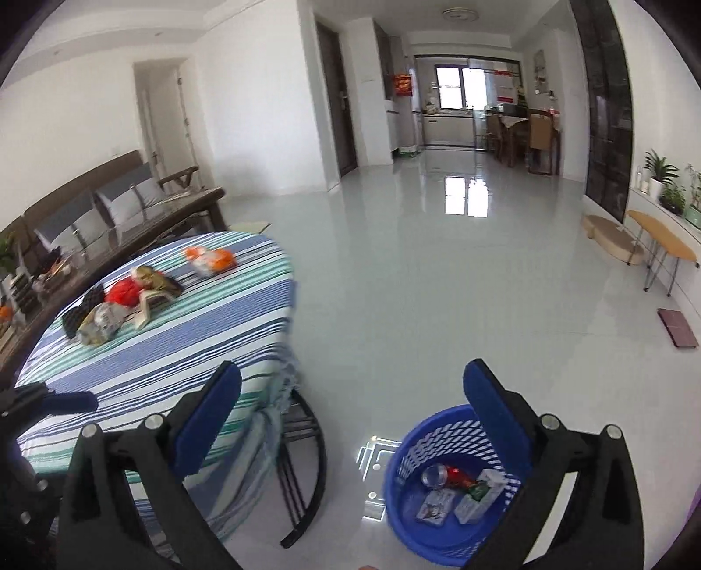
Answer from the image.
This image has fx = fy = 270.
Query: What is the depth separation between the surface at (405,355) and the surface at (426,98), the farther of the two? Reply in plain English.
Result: Subtracting the depth of the surface at (405,355) from that of the surface at (426,98) gives 3.48 meters.
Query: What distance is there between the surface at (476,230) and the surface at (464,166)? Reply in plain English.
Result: The surface at (476,230) and the surface at (464,166) sit about 2.24 meters from each other.
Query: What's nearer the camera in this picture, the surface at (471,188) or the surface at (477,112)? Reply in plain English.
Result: Depth-wise, of the surface at (471,188) and the surface at (477,112), the nearer is the surface at (471,188).
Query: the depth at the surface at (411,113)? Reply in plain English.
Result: The estimated depth of the surface at (411,113) from the camera is 3.71 meters.
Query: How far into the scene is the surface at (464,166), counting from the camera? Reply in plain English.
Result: Relative to the camera, the surface at (464,166) sits at a depth of 3.10 meters.
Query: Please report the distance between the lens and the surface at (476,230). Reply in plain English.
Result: The camera depth at the surface at (476,230) is 1.45 meters.
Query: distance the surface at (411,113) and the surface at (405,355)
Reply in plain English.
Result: From the surface at (411,113) to the surface at (405,355) it is 4.37 meters.
